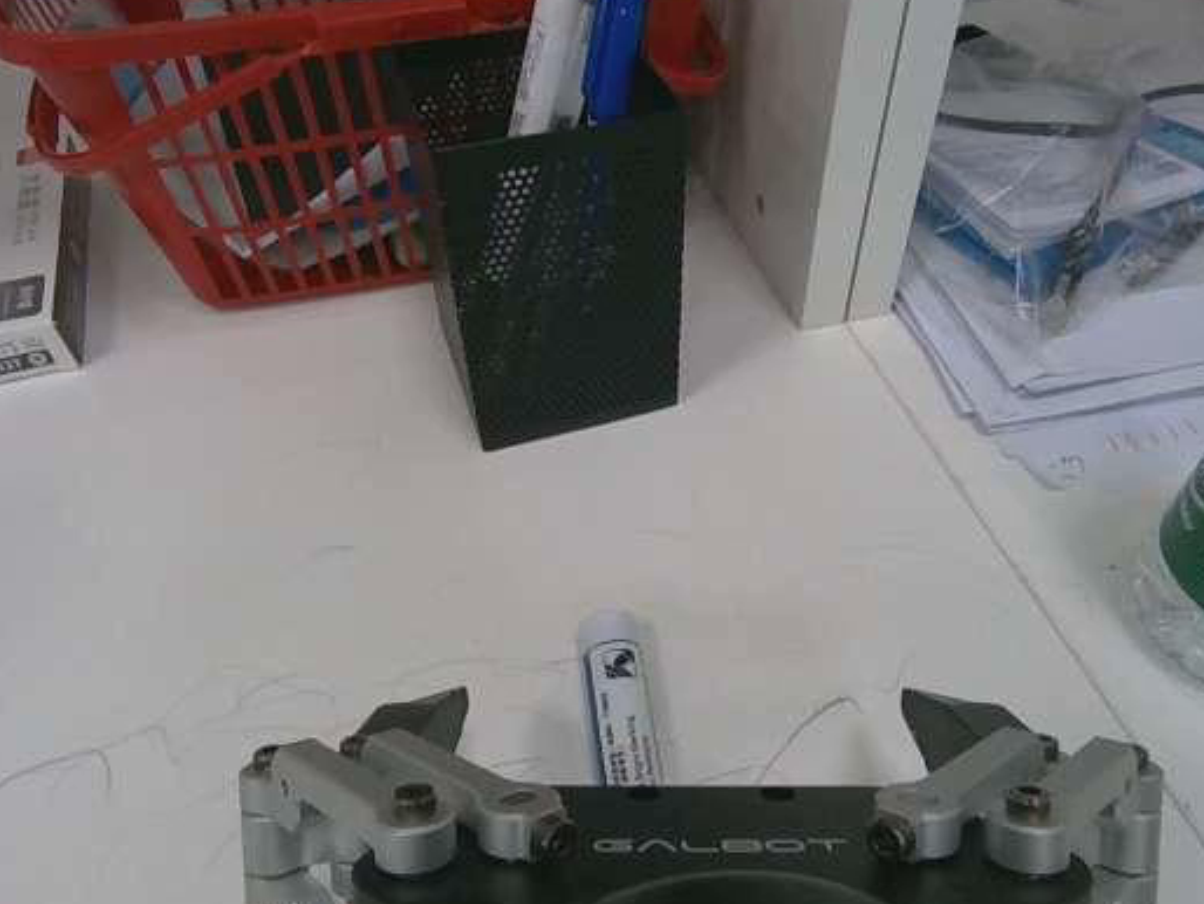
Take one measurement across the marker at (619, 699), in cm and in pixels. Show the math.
Physical size ~ 1.7 cm
Edge pixels: (586, 703), (651, 696)
Size in the image = sqrt((651 - 586)**2 + (703 - 696)**2) = 65 px
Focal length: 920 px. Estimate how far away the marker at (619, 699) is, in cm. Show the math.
Distance from the camera = focal length * physical size / size in the image = 920 * 1.7 / 65 = 24.1 cm
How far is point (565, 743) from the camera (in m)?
0.24
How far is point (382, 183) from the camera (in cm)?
33.5
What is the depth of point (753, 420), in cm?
32.4
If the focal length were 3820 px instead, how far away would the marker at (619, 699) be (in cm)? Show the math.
Distance from the camera = focal length * physical size / size in the image = 3820 * 1.7 / 65 = 99.9 cm
